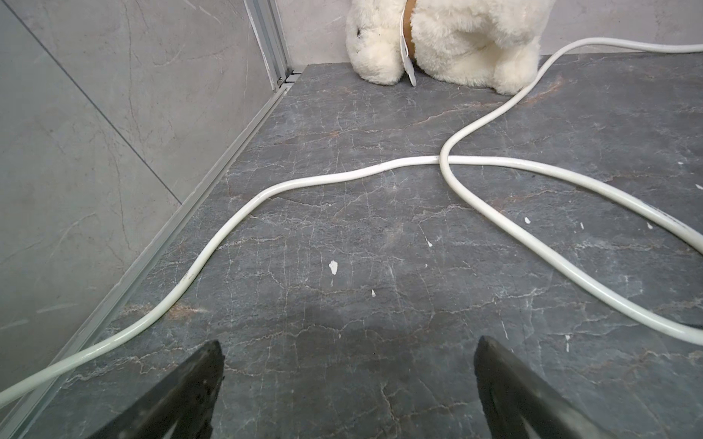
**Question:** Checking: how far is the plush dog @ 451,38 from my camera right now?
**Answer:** 26.1 centimeters

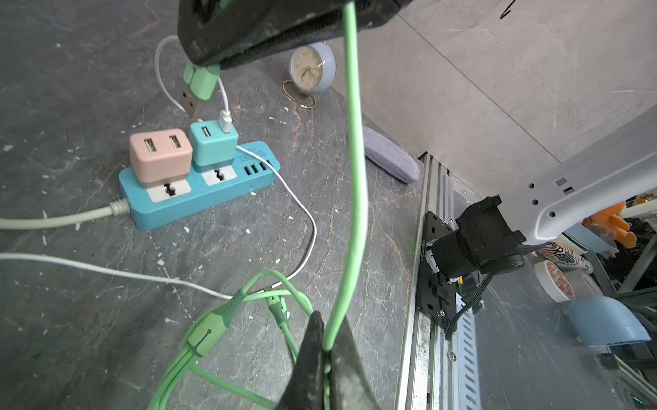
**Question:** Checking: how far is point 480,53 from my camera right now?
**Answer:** 47.1 centimeters

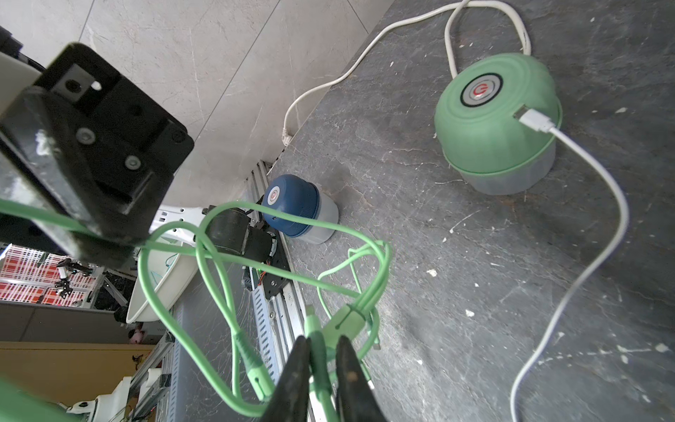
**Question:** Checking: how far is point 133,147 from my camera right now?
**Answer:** 13.7 centimeters

